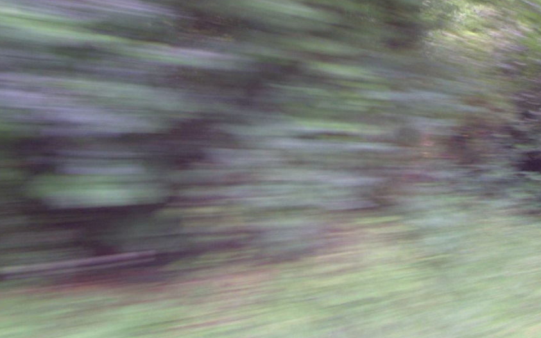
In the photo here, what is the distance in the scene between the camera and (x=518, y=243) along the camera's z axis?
588 centimetres

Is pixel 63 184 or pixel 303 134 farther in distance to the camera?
pixel 303 134

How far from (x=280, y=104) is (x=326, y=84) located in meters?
0.44

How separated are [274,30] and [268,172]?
2.61ft

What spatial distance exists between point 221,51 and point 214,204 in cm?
89

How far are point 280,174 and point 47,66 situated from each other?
4.90 feet

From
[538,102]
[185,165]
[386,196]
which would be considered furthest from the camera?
[538,102]

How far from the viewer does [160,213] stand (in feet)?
14.2

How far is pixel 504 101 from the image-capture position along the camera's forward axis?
8885mm

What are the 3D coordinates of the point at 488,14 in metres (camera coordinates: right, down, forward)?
(3.45, -2.36, 9.85)

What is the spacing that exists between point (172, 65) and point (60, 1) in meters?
0.94

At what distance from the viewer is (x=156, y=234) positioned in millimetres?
4935

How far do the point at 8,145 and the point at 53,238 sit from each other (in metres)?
0.70

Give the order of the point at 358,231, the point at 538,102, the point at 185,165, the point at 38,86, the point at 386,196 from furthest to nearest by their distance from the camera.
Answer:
the point at 538,102 → the point at 386,196 → the point at 358,231 → the point at 185,165 → the point at 38,86

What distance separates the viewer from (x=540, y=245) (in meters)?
5.90

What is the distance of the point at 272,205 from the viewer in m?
3.51

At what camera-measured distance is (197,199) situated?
4.29m

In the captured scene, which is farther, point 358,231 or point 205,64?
point 358,231

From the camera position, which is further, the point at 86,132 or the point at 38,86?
the point at 86,132

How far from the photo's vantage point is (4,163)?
401cm

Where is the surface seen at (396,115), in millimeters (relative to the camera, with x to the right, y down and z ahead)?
(831, -335, 4130)

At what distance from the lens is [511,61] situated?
31.9ft

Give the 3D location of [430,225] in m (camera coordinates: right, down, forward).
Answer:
(1.31, 0.44, 5.14)
